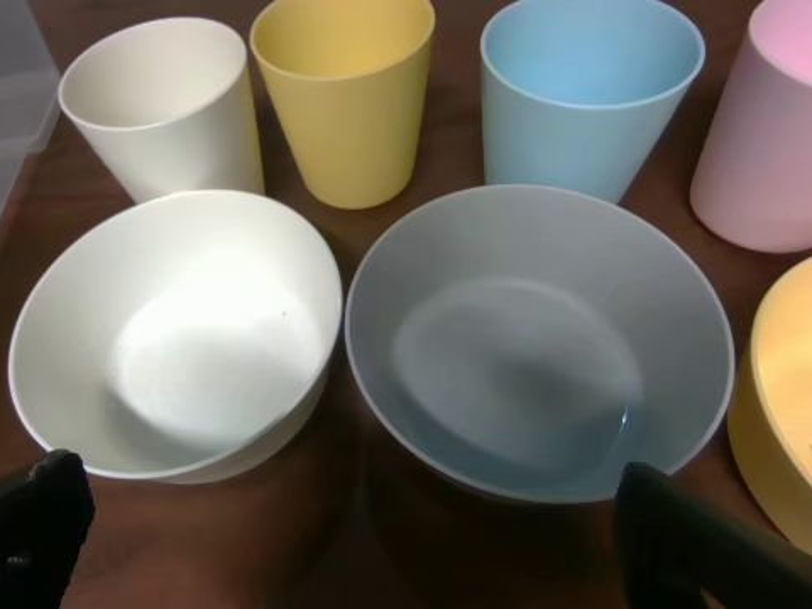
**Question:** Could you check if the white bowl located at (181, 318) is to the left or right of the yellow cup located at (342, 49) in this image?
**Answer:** left

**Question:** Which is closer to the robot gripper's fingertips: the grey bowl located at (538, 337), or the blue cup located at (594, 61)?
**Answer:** the grey bowl

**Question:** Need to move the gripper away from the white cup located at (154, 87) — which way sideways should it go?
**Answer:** right

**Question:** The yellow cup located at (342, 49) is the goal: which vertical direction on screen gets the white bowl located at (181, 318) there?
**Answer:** up

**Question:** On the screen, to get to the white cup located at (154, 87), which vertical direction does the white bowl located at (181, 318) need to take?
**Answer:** up

